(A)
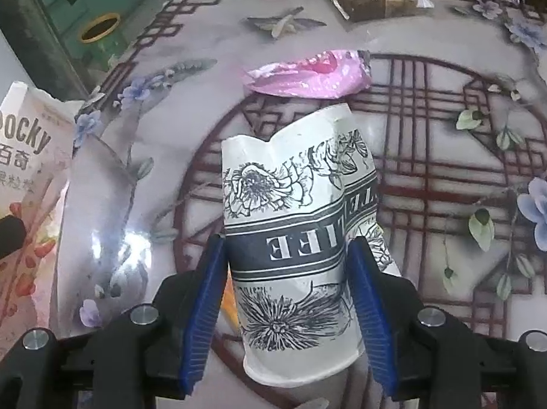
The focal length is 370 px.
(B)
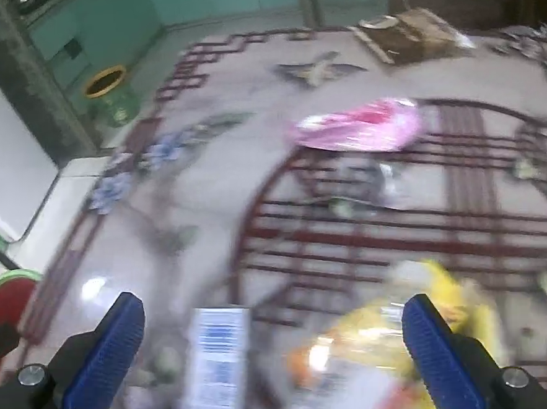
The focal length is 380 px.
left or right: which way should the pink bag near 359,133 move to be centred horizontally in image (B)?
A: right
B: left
B
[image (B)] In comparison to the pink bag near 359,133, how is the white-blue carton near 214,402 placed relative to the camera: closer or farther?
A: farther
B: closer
B
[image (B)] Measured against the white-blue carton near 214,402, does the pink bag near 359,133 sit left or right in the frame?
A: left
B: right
B
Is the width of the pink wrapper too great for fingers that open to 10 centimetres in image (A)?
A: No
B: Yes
A
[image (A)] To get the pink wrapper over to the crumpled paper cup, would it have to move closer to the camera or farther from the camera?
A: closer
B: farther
A
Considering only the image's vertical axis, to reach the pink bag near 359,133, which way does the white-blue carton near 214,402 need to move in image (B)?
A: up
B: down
A
